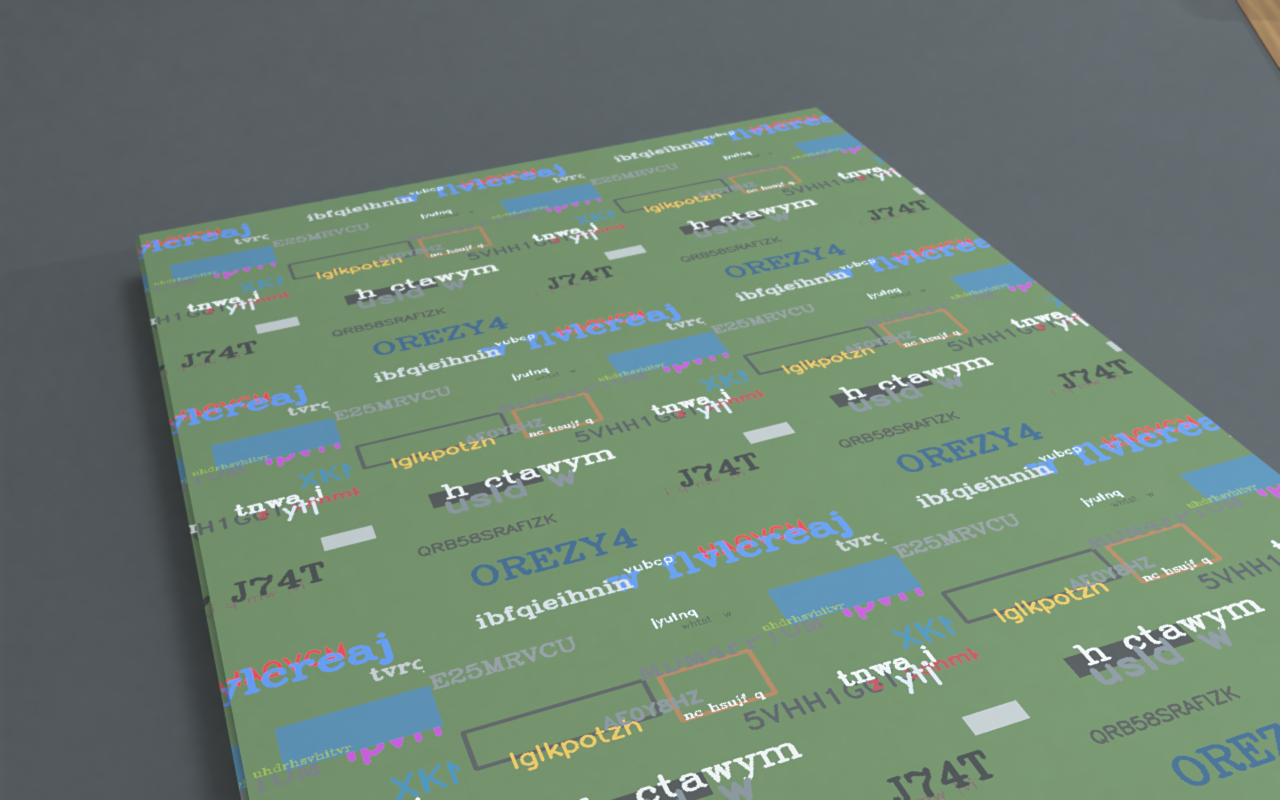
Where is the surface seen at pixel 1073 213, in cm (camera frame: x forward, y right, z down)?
(32.4, 9.4, -4.0)

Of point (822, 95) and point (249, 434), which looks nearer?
point (249, 434)

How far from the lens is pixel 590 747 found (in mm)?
187

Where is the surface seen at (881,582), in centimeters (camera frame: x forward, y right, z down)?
(21.0, 3.4, 2.6)

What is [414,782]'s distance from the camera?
0.183 metres

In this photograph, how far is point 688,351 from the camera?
0.264 metres

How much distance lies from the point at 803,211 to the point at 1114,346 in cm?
7.5

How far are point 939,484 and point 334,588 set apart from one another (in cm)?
9.2

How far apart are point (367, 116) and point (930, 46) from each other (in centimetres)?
15.4

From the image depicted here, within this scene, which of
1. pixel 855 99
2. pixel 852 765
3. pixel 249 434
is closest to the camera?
pixel 852 765

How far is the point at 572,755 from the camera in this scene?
0.186 metres

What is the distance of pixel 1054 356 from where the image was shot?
0.258m

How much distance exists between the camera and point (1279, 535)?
0.707 ft

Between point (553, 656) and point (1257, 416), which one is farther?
point (1257, 416)

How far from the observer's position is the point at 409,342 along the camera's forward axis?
10.68 inches

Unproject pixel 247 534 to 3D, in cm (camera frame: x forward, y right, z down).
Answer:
(22.6, -5.9, 2.0)

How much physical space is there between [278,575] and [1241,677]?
132 millimetres

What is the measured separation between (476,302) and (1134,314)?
126mm

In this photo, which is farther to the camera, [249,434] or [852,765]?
[249,434]

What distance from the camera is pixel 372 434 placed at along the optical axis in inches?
9.72

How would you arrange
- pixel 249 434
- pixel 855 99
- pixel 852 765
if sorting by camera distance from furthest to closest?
pixel 855 99, pixel 249 434, pixel 852 765

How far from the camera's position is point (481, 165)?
0.358 metres

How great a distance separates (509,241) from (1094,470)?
0.420ft
